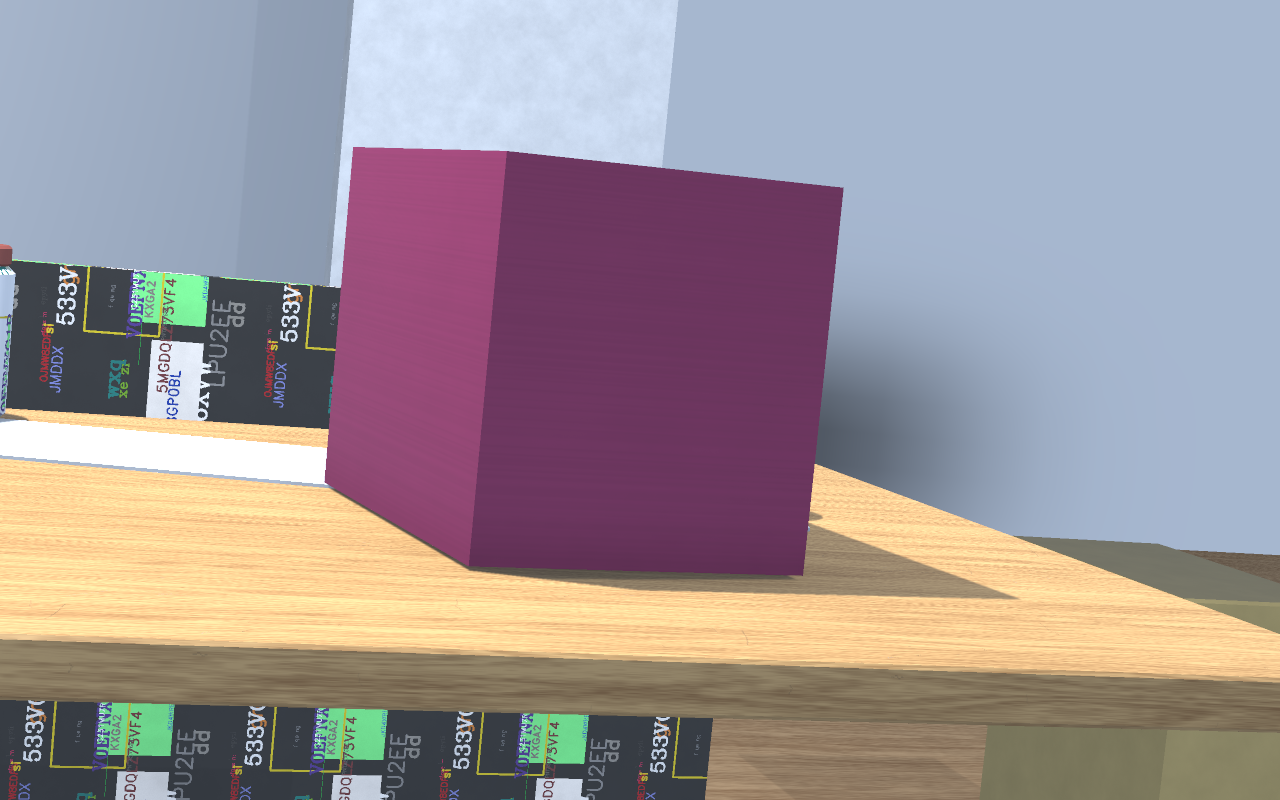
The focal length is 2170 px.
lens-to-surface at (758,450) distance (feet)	4
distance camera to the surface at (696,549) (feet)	4
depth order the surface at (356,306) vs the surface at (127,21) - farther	surface at (127,21)
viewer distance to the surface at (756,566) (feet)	4
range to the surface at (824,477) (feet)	6
